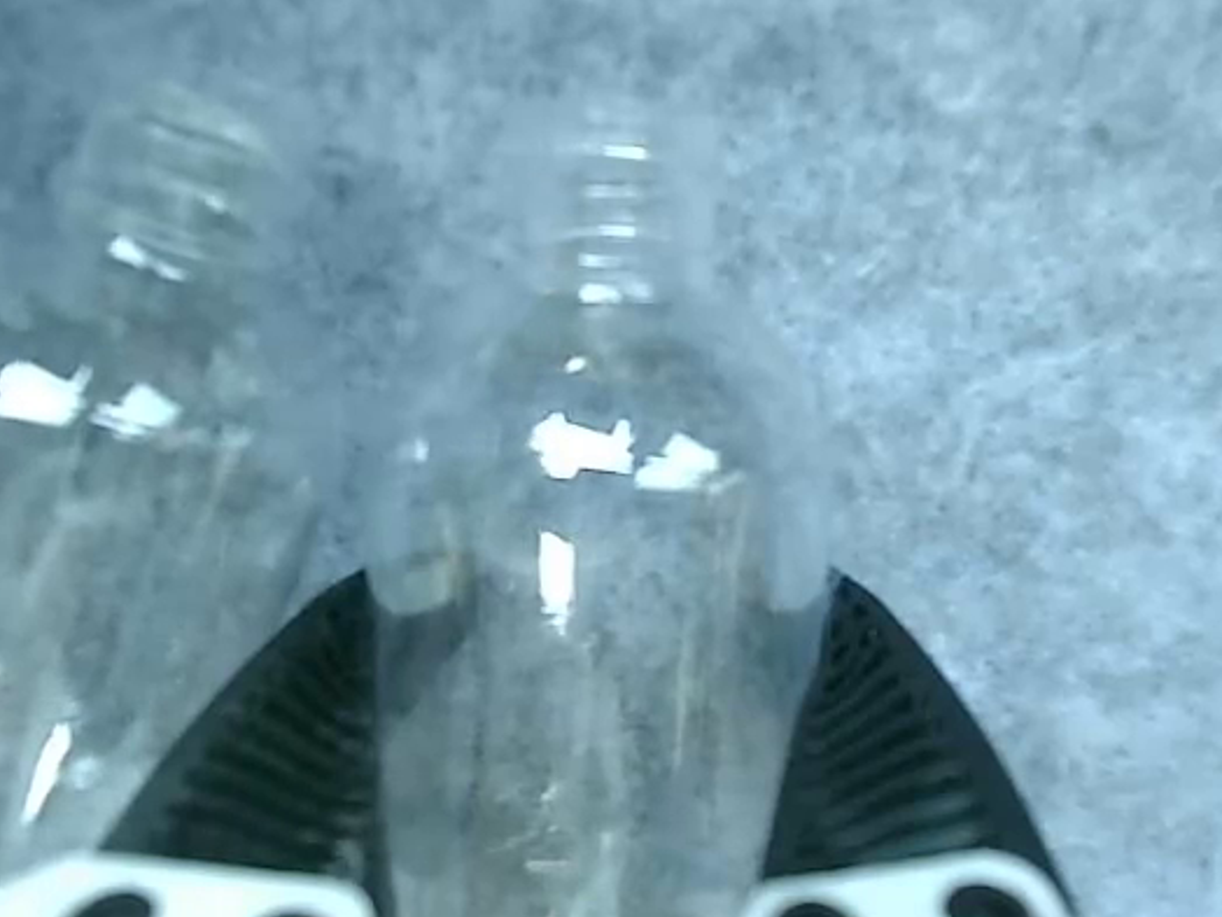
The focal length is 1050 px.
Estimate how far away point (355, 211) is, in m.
0.11
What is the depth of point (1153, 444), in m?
0.11
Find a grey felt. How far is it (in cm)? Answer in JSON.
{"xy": [1022, 59], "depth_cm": 10.0}
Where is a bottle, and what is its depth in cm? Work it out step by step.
Position in the image: (598, 575)
Opposite edges: (385, 513), (808, 513)
Span in the image = 808 - 385 = 423 px
Actual span ≈ 4.6 cm
Depth = focal length · actual span / span in the image = 1050 · 4.6 / 423 = 11.4 cm
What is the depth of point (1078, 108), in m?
0.10
